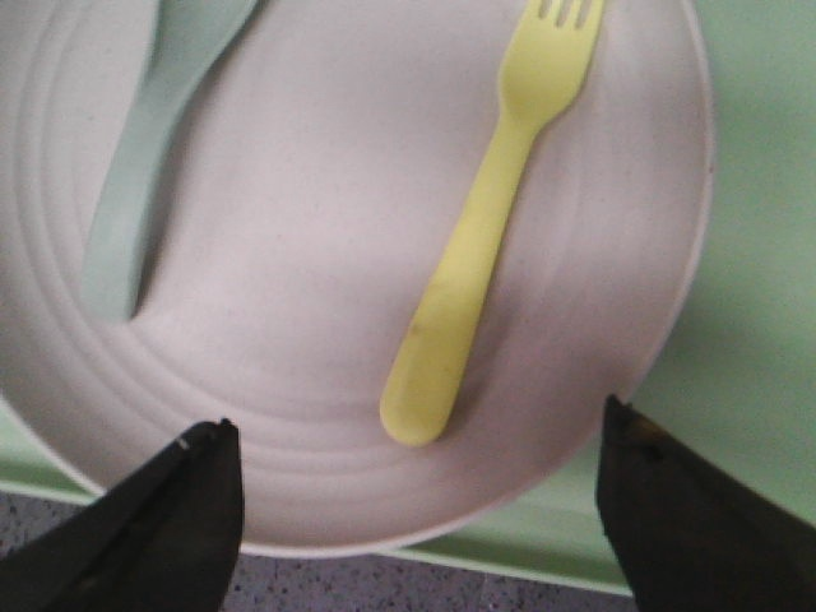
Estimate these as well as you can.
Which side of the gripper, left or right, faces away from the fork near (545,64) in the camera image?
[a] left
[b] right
[a]
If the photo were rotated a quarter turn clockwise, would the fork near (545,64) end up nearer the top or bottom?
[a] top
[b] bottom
[b]
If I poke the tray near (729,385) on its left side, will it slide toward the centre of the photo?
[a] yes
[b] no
[b]
